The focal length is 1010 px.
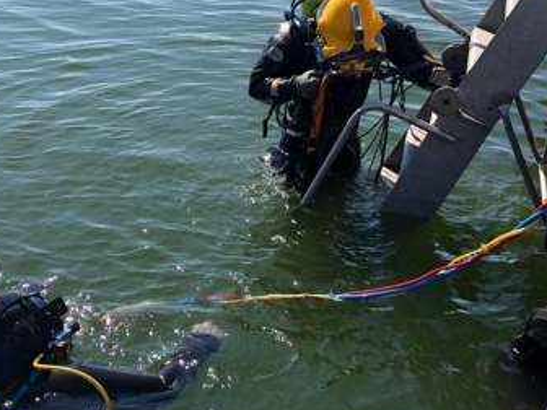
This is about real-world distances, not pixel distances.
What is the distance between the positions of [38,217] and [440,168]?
286 cm

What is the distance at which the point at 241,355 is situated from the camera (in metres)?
5.73

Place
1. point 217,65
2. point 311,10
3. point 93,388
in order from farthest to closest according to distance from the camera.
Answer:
point 217,65 → point 311,10 → point 93,388

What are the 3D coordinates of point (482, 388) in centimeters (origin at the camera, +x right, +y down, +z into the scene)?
(112, 98, 551)

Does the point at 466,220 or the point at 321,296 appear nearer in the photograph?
the point at 321,296

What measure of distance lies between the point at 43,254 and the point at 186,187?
140 cm

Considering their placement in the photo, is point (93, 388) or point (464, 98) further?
point (464, 98)

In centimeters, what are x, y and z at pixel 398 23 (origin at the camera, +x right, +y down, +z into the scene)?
(87, -128, 720)

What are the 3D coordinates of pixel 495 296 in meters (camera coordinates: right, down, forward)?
(1.37, 0.57, 6.37)

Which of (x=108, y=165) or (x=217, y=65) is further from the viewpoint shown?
(x=217, y=65)

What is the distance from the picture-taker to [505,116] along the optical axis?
622 centimetres

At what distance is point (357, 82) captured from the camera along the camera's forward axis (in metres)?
6.88

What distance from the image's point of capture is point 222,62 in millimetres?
10287

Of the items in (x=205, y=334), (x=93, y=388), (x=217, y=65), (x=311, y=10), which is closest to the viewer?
(x=93, y=388)

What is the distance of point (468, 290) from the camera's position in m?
6.42

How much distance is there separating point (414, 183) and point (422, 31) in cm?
485

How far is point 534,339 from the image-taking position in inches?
212

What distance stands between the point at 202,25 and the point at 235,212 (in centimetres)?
460

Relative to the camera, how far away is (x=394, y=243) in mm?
6944

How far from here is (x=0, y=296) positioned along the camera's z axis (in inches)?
176

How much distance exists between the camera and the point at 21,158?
8.12 m

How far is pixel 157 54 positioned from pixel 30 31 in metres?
1.68

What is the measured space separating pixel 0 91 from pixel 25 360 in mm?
5433
